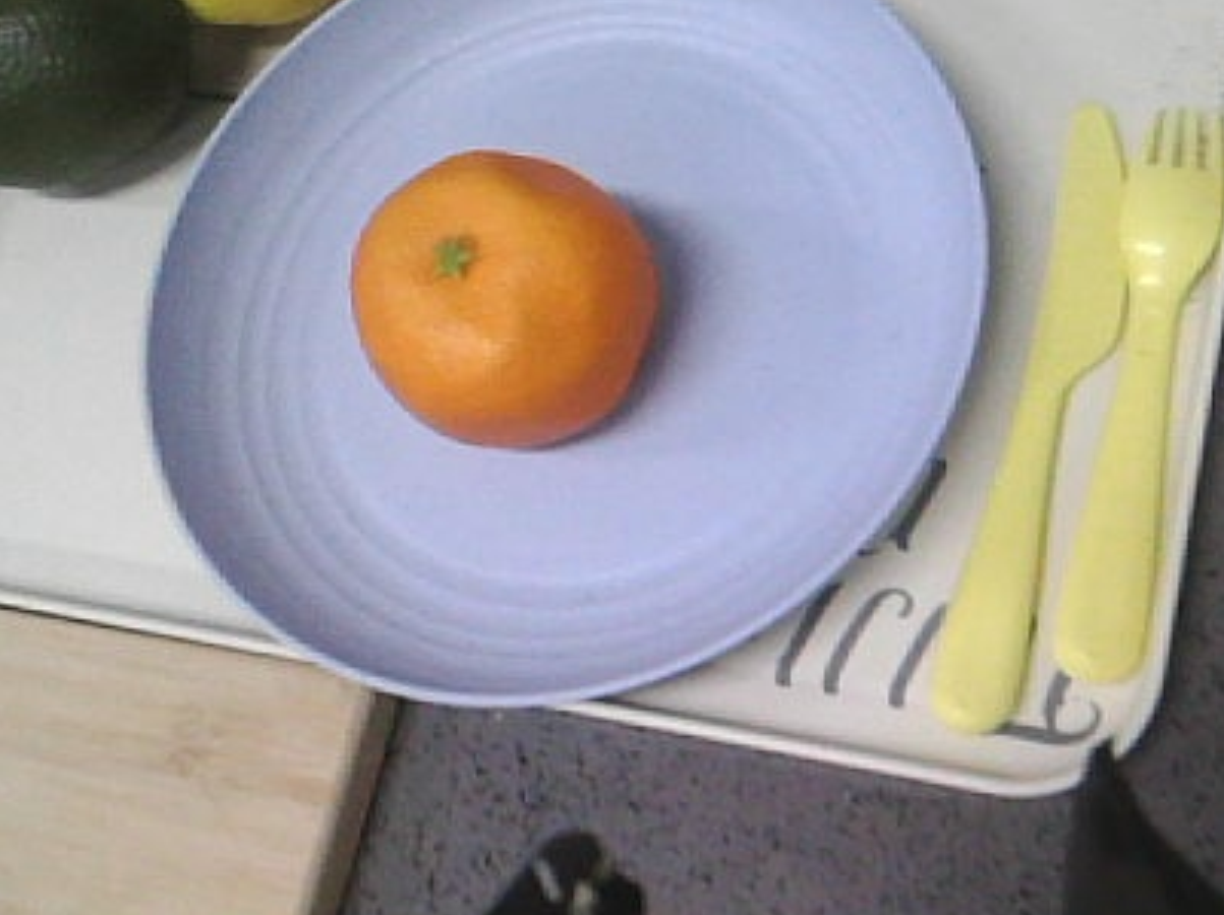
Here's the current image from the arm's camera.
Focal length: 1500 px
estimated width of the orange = 0.07 meters
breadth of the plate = 0.23 meters
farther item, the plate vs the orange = the plate
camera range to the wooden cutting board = 0.38 meters
